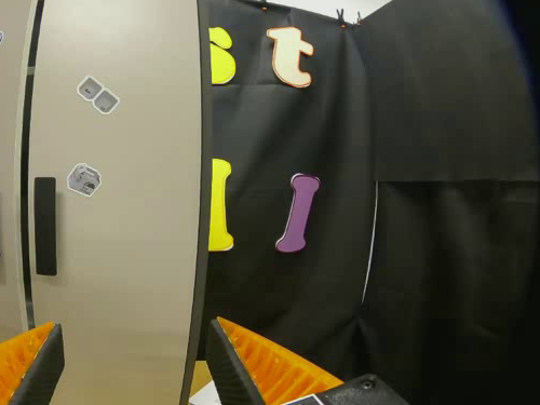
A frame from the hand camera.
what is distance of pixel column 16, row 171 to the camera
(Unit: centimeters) approx. 33.0 centimeters
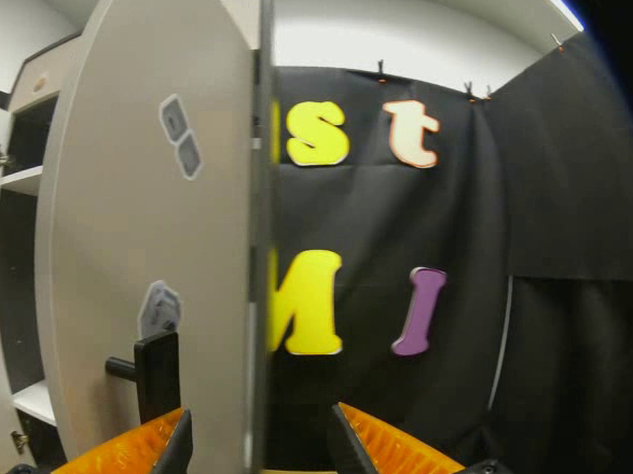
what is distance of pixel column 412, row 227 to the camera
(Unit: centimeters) approx. 91.8 centimeters
